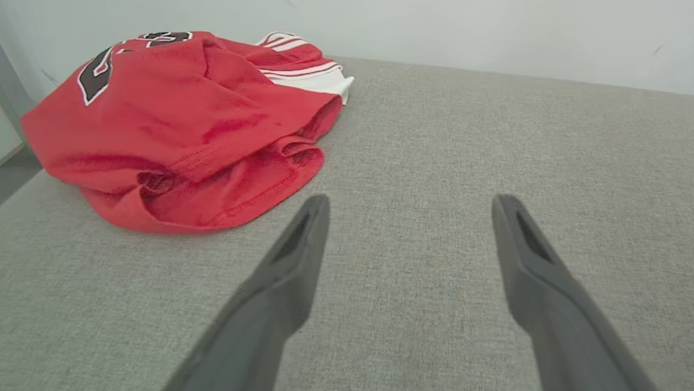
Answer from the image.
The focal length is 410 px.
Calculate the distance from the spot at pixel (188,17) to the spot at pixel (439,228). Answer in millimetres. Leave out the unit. 564
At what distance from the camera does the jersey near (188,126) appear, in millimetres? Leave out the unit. 290
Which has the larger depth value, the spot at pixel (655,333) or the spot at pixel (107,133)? spot at pixel (107,133)
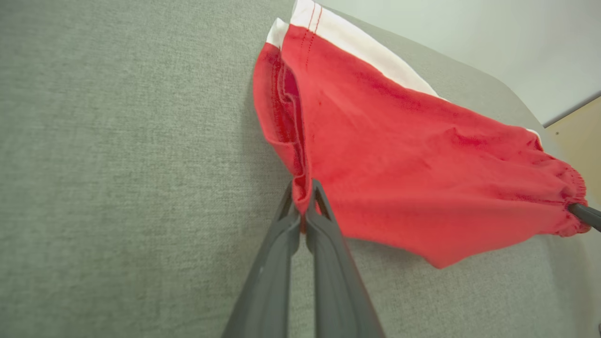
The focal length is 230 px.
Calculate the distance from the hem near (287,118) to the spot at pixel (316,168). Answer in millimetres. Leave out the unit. 32
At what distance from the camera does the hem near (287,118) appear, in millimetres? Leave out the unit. 127
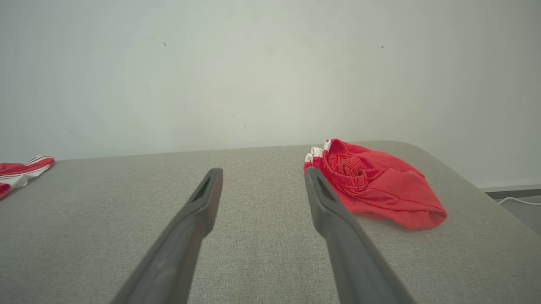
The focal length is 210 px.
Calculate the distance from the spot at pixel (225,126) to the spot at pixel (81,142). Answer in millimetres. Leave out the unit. 483
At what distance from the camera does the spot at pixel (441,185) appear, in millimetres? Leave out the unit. 328
